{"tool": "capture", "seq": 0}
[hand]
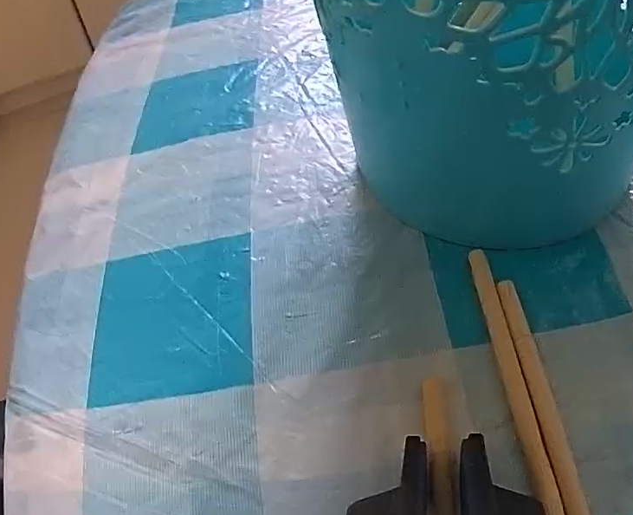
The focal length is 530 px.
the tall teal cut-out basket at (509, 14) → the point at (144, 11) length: 290 millimeters
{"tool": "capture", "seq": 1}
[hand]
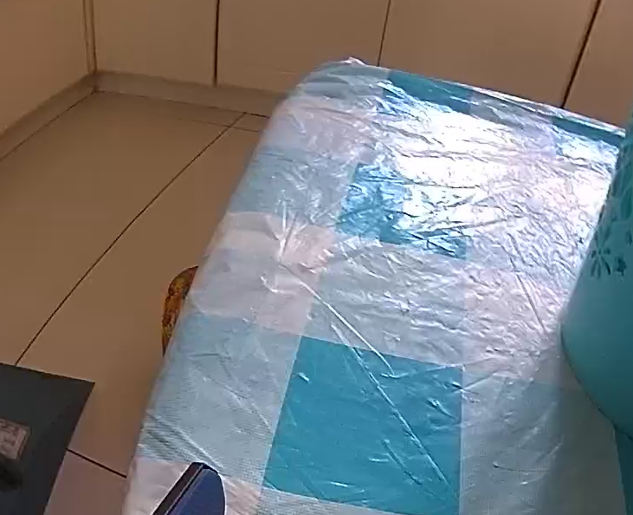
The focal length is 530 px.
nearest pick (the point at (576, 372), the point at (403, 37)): the point at (576, 372)
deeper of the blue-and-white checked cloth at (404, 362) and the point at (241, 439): the blue-and-white checked cloth at (404, 362)
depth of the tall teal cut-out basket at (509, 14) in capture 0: 93 millimeters
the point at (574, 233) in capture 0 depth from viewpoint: 154 millimeters
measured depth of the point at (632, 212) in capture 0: 159 millimeters
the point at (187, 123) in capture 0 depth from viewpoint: 228 millimeters
